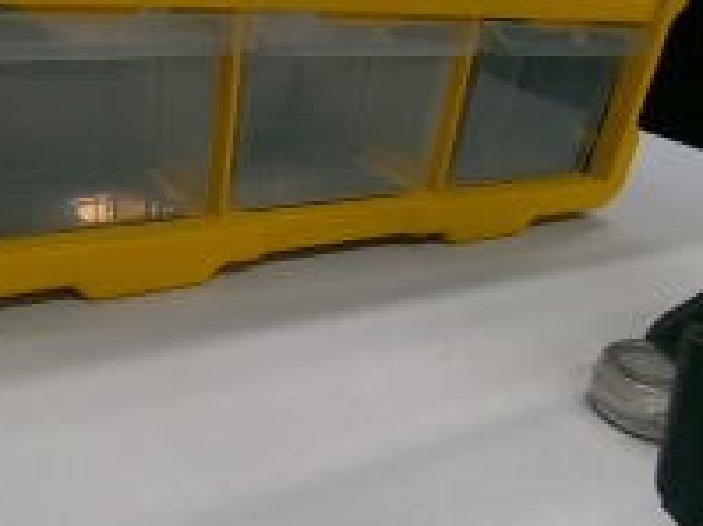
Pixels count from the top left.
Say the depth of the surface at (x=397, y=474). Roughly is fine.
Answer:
23 centimetres.
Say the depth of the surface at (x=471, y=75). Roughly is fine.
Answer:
38 centimetres.
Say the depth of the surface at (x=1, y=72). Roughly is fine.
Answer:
24 centimetres.
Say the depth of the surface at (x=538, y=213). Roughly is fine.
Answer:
43 centimetres.
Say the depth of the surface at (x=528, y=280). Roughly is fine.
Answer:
38 centimetres.
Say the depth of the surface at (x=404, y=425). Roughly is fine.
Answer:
25 centimetres.
